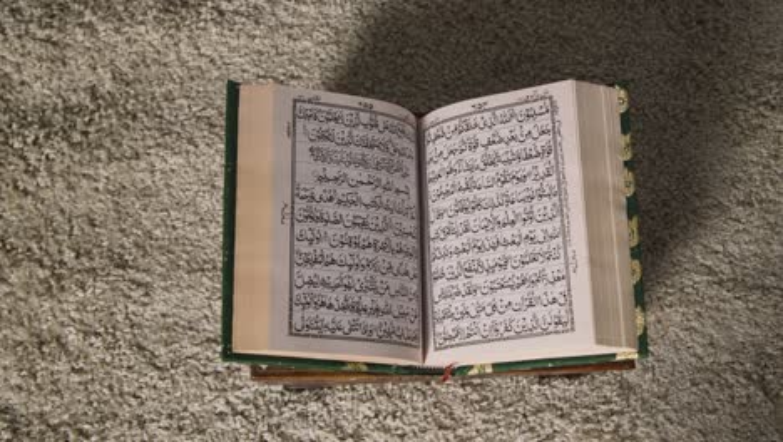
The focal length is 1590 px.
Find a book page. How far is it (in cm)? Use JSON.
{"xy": [506, 226], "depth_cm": 102.1}
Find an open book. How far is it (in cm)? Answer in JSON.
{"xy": [429, 228], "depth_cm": 104.3}
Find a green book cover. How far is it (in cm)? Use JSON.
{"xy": [419, 369], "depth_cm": 103.7}
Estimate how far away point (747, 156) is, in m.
1.153
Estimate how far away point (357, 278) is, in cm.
100.9
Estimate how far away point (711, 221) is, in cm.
114.1
